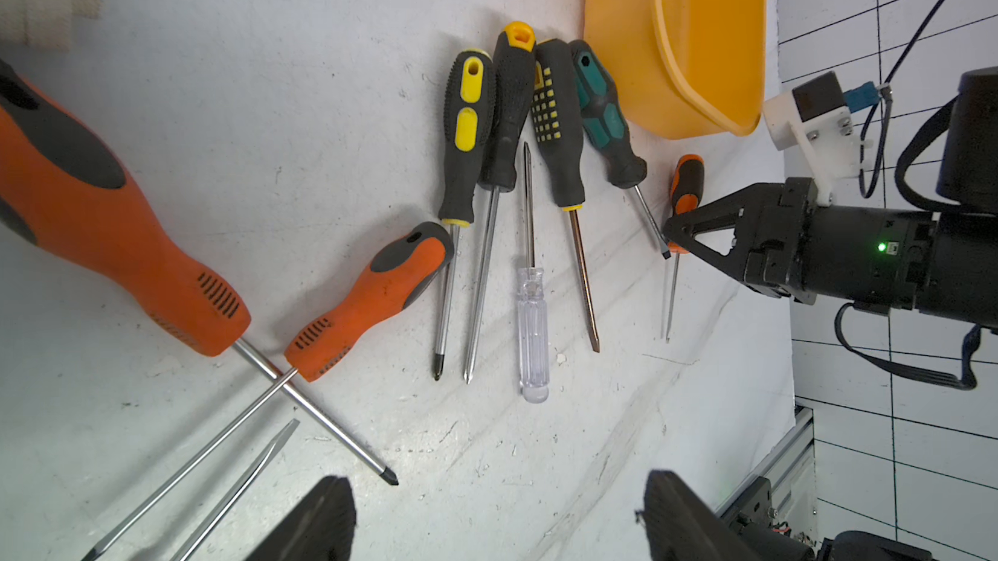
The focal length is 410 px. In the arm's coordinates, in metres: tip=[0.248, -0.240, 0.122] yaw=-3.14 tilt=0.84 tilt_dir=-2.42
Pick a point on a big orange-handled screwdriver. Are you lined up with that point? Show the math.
Big orange-handled screwdriver: at (76, 190)
Where the gripper would land, going straight down: (326, 391)
Offset right in the image ≈ -0.077 m
Offset up in the image ≈ 0.068 m
Image right, in the arm's axes = (cos(yaw), sin(yaw)) = (cos(-3.14), sin(-3.14)) = (-1.000, -0.002)
Image up, in the arm's axes = (-sin(yaw), cos(yaw)) = (0.002, -1.000)
Move = offset right · image right + offset up · image up = -0.077 · (-1.000, -0.002) + 0.068 · (0.002, -1.000) = (0.077, -0.068) m
Target = tip + move = (0.248, -0.240) + (0.077, -0.068) = (0.325, -0.308) m
Length of the move = √(0.077² + (-0.068)²) = 0.103 m
Lined up (within 0.02 m)? 0.103 ≥ 0.02, so no
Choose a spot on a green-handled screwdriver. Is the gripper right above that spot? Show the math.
Green-handled screwdriver: at (604, 115)
Where the gripper would land, going straight down: (326, 391)
Offset right in the image ≈ 0.163 m
Offset up in the image ≈ 0.144 m
Image right, in the arm's axes = (cos(yaw), sin(yaw)) = (cos(-3.14), sin(-3.14)) = (-1.000, -0.002)
Image up, in the arm's axes = (-sin(yaw), cos(yaw)) = (0.002, -1.000)
Move = offset right · image right + offset up · image up = 0.163 · (-1.000, -0.002) + 0.144 · (0.002, -1.000) = (-0.163, -0.144) m
Target = tip + move = (0.248, -0.240) + (-0.163, -0.144) = (0.085, -0.384) m
Length of the move = √((-0.163)² + (-0.144)²) = 0.217 m
Lined up (within 0.02 m)? 0.217 ≥ 0.02, so no
